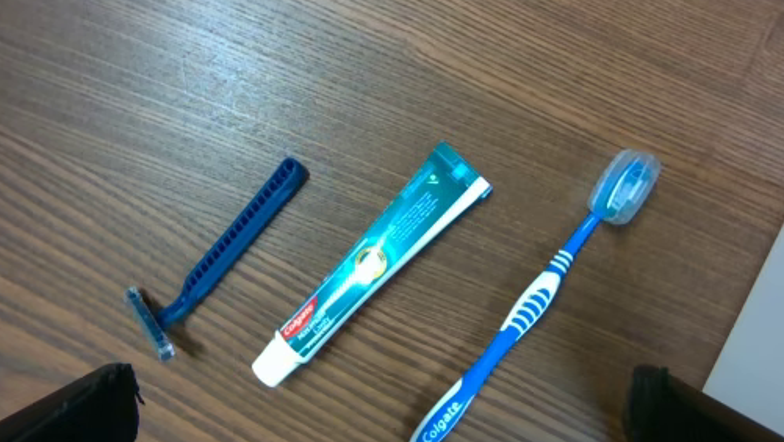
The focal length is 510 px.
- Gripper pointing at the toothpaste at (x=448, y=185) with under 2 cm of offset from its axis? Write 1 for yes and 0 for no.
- 0
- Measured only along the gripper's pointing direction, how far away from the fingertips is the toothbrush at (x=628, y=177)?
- around 14.9 cm
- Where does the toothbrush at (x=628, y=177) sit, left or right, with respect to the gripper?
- right
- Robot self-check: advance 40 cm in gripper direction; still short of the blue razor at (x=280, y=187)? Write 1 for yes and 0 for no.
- 0
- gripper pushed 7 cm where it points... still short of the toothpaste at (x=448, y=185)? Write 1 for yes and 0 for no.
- 1
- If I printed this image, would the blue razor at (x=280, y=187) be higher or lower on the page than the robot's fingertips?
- higher
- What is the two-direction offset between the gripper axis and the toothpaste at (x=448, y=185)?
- right by 3.2 cm and down by 2.7 cm
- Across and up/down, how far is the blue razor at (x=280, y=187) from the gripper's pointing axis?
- left by 5.0 cm and down by 2.8 cm
